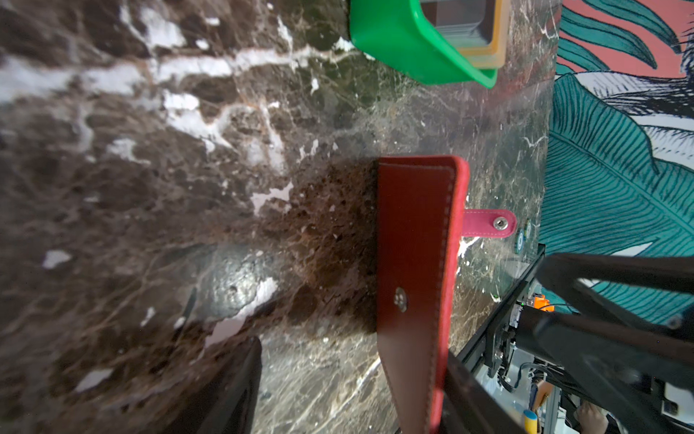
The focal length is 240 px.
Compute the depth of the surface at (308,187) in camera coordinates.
11.1 centimetres

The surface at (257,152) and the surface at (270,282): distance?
5.0 centimetres

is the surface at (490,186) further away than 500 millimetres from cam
No

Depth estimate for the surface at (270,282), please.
10.3 centimetres

